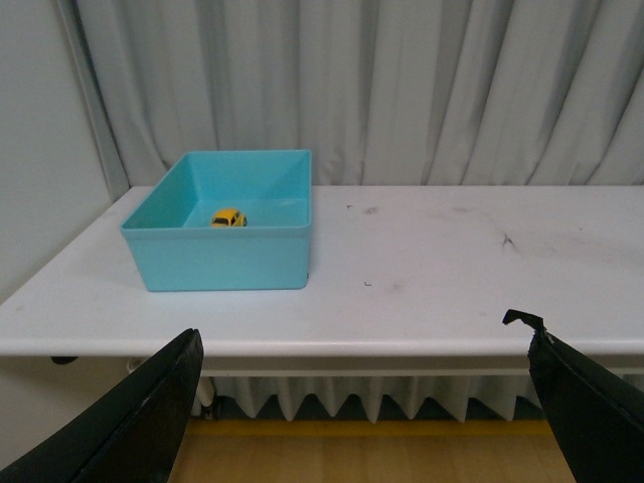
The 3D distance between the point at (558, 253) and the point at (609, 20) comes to 15.2 inches.
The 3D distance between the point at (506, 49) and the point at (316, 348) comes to 22.8 inches.
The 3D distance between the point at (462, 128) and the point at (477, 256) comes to 10.1 inches.
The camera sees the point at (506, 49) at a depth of 25.9 inches.
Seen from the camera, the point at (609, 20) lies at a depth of 25.4 inches.
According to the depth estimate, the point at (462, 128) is 28.7 inches from the camera.
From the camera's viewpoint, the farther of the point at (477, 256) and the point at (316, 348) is the point at (477, 256).
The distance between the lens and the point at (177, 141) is 29.7 inches.
